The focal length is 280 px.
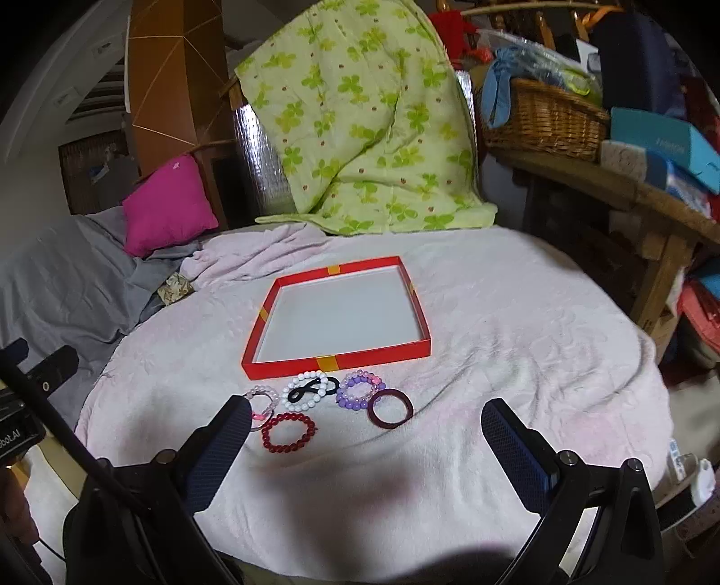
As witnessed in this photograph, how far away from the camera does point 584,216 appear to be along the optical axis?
70.0 centimetres

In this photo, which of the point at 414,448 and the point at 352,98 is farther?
the point at 352,98

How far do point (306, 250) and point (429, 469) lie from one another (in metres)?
0.650

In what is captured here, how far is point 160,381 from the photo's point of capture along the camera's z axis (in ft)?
1.293

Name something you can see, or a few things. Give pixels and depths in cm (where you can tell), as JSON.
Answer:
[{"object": "maroon bangle", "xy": [371, 410]}, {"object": "red bead bracelet", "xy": [288, 433]}, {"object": "shallow red box", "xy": [338, 360], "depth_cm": 36.0}, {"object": "pink-clear bracelet", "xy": [261, 390]}, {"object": "wicker basket", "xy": [545, 122], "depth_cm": 48.0}, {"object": "purple bead bracelet", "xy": [347, 401]}]

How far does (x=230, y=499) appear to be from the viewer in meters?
0.232

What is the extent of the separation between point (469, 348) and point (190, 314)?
61.7cm

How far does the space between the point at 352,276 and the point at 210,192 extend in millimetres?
790

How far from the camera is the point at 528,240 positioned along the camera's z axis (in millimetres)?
655

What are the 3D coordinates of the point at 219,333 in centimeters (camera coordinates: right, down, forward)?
(-28.3, 3.2, 48.7)

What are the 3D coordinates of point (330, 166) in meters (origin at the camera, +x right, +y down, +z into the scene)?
(-0.127, -0.560, 0.912)

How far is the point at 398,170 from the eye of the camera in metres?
0.885

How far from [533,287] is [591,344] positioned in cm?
17.8

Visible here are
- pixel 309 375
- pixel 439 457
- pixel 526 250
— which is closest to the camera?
pixel 439 457

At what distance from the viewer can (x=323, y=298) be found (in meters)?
0.522

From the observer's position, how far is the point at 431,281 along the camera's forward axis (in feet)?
1.716

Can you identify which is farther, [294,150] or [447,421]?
[294,150]

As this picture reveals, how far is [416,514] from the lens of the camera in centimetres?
20.9
